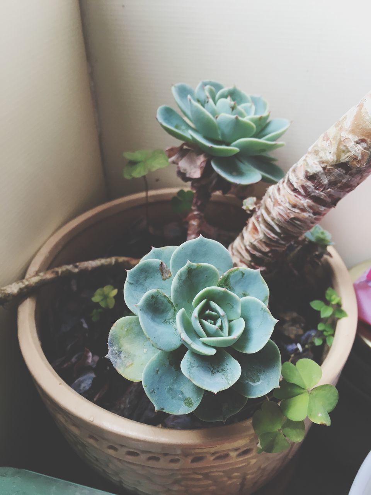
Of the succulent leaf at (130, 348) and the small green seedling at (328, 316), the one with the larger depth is the small green seedling.
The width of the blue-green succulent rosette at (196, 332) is 10.9cm.
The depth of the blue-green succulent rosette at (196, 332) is 31.6cm.
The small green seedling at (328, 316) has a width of 2.8cm.
